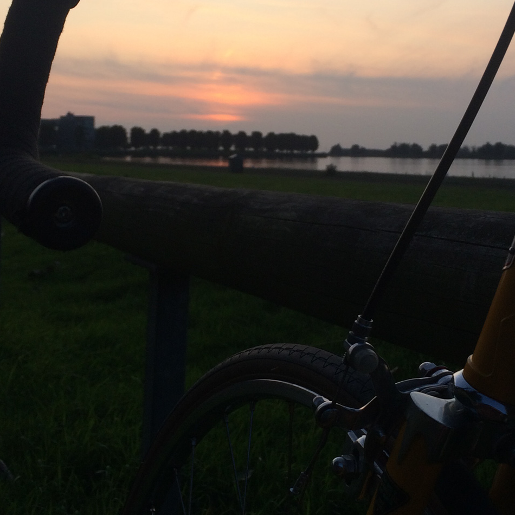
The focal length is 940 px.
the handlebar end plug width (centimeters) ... 2.9
